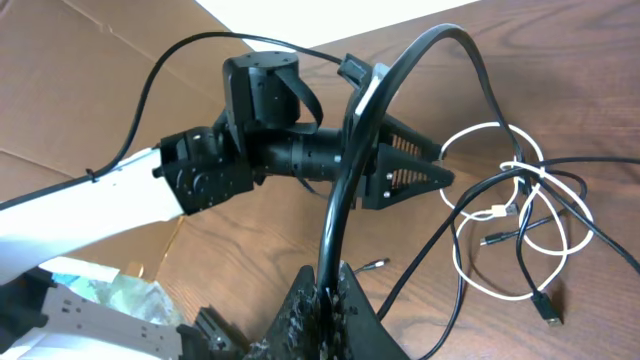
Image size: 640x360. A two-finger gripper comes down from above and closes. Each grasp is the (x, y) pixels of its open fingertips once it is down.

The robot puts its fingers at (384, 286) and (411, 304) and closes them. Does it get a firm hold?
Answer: Yes

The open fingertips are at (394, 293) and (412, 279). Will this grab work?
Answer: No

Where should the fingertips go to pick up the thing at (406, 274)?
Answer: [[394, 280], [413, 292]]

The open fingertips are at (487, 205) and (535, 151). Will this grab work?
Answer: Yes

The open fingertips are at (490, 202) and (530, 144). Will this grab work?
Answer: Yes

